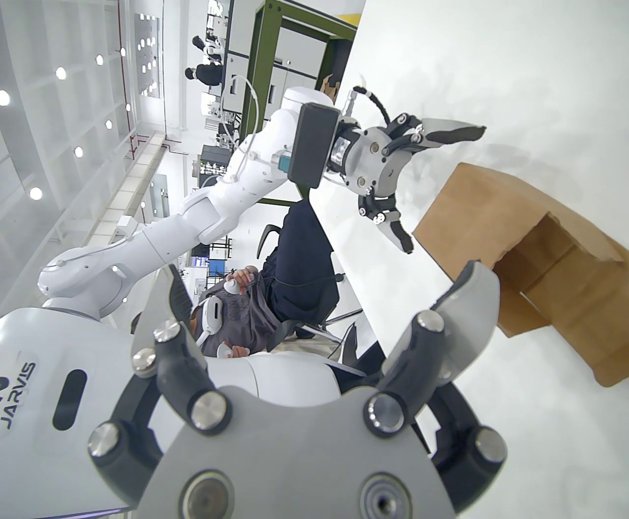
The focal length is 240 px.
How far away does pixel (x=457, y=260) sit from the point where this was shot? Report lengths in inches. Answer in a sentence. The range from the camera to pixel (x=457, y=260) is 8 in.
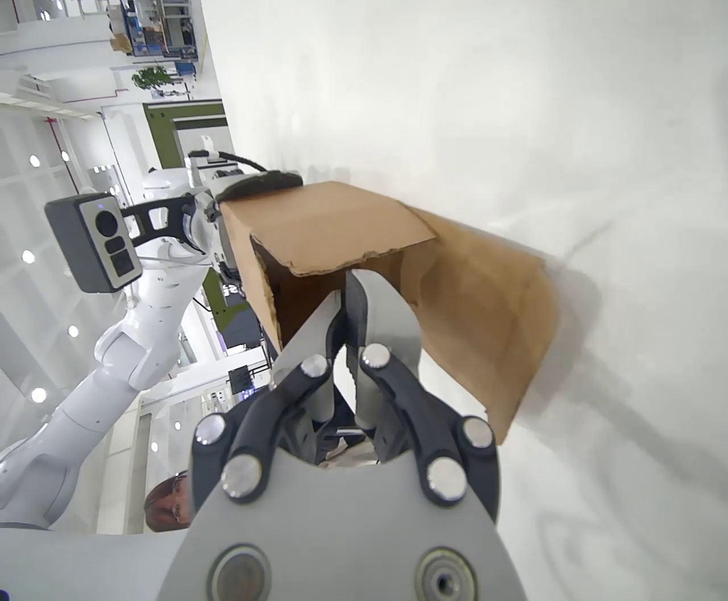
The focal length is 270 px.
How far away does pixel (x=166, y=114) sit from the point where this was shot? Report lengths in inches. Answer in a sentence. The range from the camera to pixel (x=166, y=114) is 27 in.
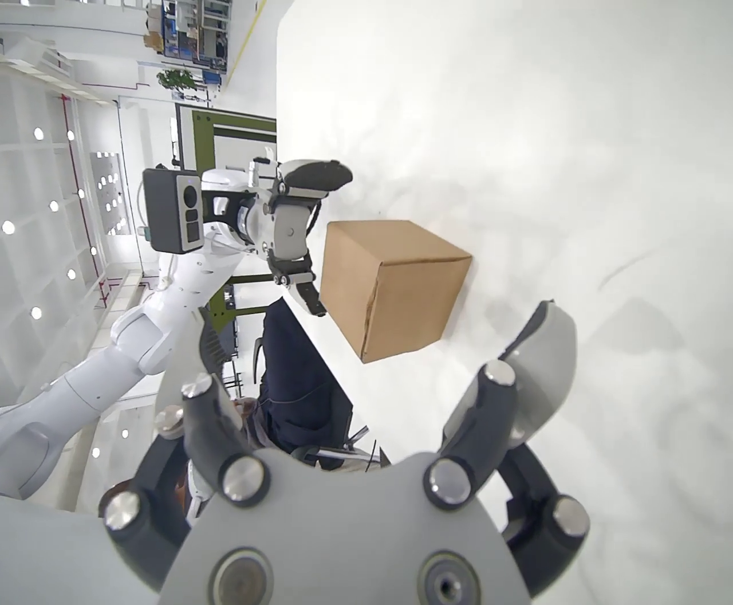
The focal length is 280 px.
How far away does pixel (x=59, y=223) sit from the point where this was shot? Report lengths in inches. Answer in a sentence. The range from the camera to pixel (x=59, y=223) is 194 in.
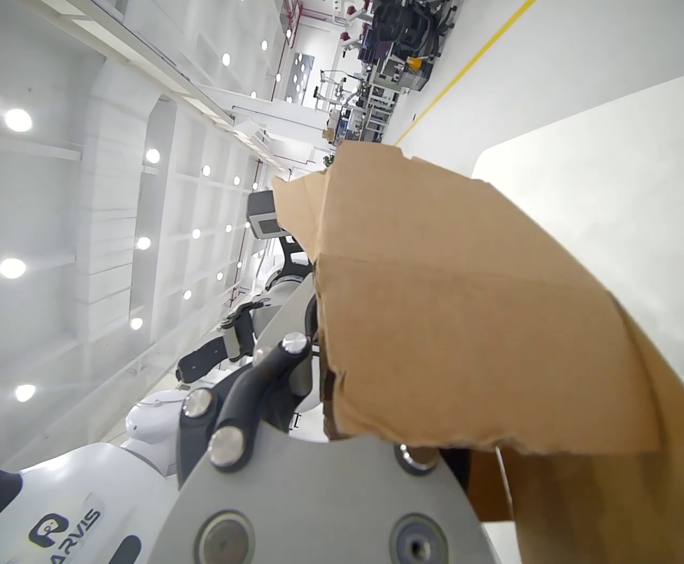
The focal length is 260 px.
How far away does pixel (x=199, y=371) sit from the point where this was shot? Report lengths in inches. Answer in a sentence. The range from the camera to pixel (x=199, y=371) is 7 in.
